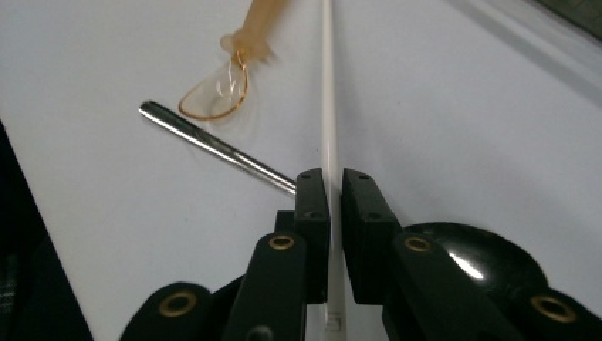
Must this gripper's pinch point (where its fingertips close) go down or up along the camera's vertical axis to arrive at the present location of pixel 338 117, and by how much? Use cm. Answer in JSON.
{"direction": "up", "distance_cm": 3.2}

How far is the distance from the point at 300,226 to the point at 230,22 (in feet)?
0.487

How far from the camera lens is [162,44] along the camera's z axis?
0.175m

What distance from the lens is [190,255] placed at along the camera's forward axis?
12.5 cm

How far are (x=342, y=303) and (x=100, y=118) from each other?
152mm

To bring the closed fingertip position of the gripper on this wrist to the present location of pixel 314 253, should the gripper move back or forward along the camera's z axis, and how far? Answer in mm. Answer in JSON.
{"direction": "back", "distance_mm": 38}

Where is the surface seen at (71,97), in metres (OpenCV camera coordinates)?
(-0.124, -0.040, 0.166)

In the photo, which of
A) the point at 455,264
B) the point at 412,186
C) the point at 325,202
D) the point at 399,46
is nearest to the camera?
the point at 455,264

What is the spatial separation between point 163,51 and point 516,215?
189 millimetres

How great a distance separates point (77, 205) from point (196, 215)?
0.057 metres

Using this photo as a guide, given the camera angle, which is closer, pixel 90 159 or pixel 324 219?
pixel 324 219

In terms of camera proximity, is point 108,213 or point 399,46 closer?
point 108,213

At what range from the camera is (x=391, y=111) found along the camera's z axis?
0.145 m

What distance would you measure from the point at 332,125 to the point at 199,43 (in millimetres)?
93

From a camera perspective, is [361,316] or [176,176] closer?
[361,316]

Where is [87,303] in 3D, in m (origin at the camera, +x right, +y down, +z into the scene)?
(-0.084, 0.052, 0.121)

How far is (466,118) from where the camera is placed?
0.139m

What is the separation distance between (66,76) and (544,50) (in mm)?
254

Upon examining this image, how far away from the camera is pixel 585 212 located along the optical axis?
11.8 centimetres

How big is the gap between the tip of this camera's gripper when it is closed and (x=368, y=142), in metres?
0.039

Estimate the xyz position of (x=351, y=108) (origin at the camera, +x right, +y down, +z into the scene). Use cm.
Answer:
(2.4, -3.0, 14.8)

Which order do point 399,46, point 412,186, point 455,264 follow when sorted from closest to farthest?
1. point 455,264
2. point 412,186
3. point 399,46

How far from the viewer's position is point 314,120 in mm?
147

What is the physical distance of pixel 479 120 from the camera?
0.138 m

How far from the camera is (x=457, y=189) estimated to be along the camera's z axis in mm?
126

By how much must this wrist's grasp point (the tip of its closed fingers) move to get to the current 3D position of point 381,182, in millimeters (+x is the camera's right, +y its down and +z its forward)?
(25, -1, 18)

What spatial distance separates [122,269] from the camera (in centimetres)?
12.5
